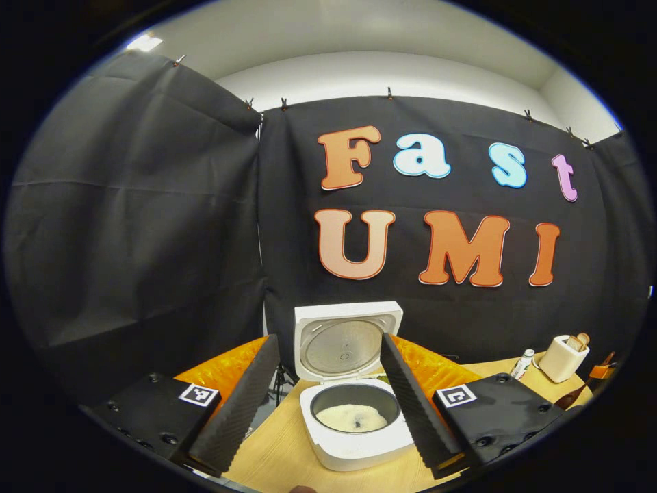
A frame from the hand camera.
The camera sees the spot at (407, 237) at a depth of 75.1 cm.
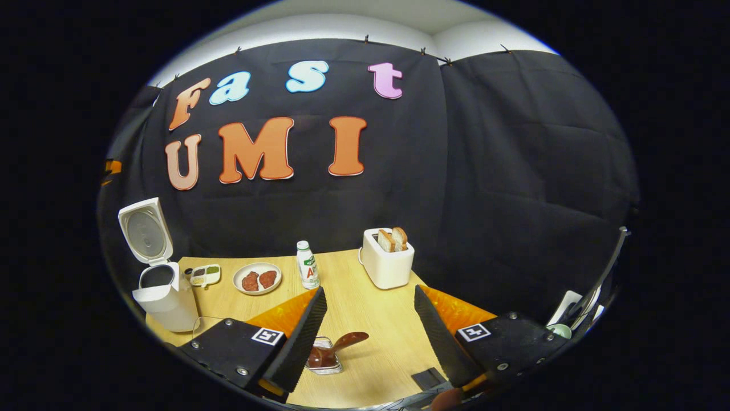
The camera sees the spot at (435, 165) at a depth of 86.3 cm.
